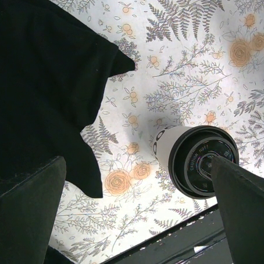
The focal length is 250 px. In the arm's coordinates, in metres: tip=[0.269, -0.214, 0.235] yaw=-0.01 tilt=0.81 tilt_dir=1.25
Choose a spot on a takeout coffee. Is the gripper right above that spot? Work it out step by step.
Takeout coffee: at (192, 159)
Where the gripper would land: (94, 122)
Error right in the image ≈ 0.092 m
Error up in the image ≈ -0.031 m
Image right, in the arm's axes = (cos(yaw), sin(yaw)) = (cos(-0.01), sin(-0.01)) = (1.000, -0.010)
Image up, in the arm's axes = (-sin(yaw), cos(yaw)) = (0.010, 1.000)
Move = error right × image right + error up × image up = 0.092 × (1.000, -0.010) + (-0.031) × (0.010, 1.000) = (0.092, -0.032) m
Target = tip + move = (0.269, -0.214) + (0.092, -0.032) = (0.361, -0.246) m
Length of the move = √(0.092² + (-0.032)²) = 0.097 m
Lined up (within 0.02 m)? 0.097 ≥ 0.02, so no
